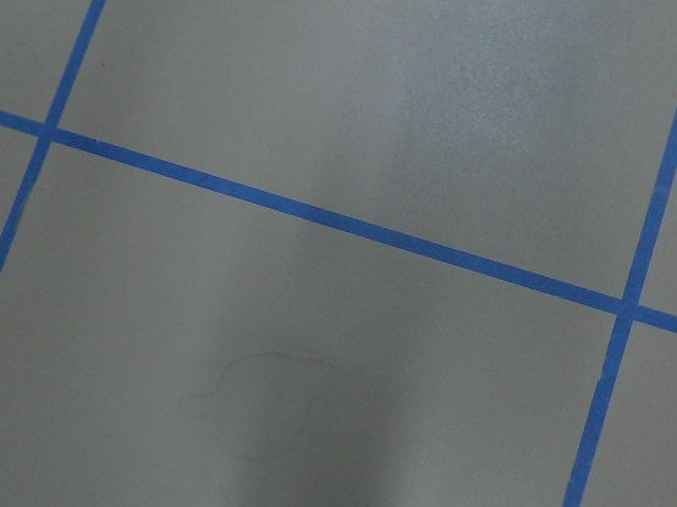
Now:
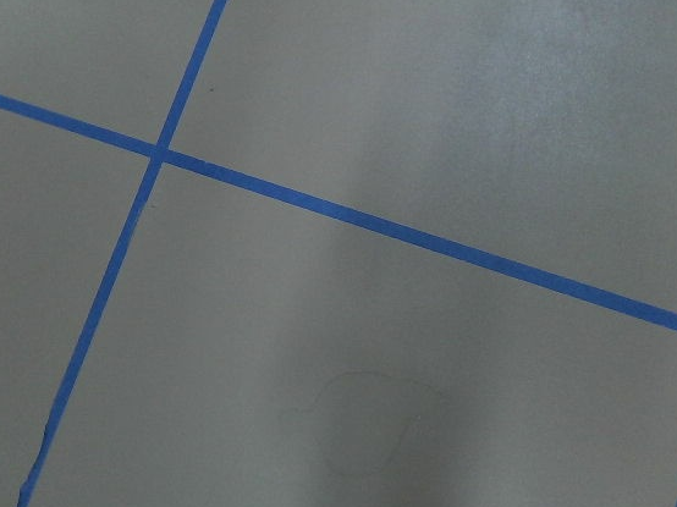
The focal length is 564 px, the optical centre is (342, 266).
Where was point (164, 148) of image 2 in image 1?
[52, 126]
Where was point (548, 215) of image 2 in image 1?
[446, 190]
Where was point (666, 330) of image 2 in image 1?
[560, 300]
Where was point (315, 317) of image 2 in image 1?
[216, 299]
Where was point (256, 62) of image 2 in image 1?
[149, 36]
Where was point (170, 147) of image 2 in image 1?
[59, 125]
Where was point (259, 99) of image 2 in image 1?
[153, 75]
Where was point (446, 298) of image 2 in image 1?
[348, 276]
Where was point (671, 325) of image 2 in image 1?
[565, 295]
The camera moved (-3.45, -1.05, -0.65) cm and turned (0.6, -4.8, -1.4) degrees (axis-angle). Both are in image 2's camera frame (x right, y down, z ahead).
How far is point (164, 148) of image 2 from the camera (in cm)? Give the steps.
Same point in image 1: (52, 126)
Lens distortion: small
Without the rotation = (52, 126) rotated by (-0.6, 4.8, 1.4) degrees = (113, 131)
Disparity in x = 113 - 164 = -51 px
Pixels from centre = 113 - 342 = -229 px
Depth = (focal length * move right - pixels from centre * move ahead) / disparity = (564 * (-3.45) - (-229) * (-0.65)) / (-51) = (-1945.8 - 148.85) / (-51) = -2094.65 / (-51) = 41.1 cm
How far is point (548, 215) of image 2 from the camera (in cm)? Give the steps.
Same point in image 1: (446, 190)
Lens distortion: small
Without the rotation = (446, 190) rotated by (-0.6, 4.8, 1.4) degrees = (497, 198)
Disparity in x = 497 - 548 = -51 px
Pixels from centre = 497 - 342 = 155 px
Depth = (focal length * move right - pixels from centre * move ahead) / disparity = (564 * (-3.45) - 155 * (-0.65)) / (-51) = (-1945.8 - (-100.75)) / (-51) = -1845.05 / (-51) = 36.2 cm
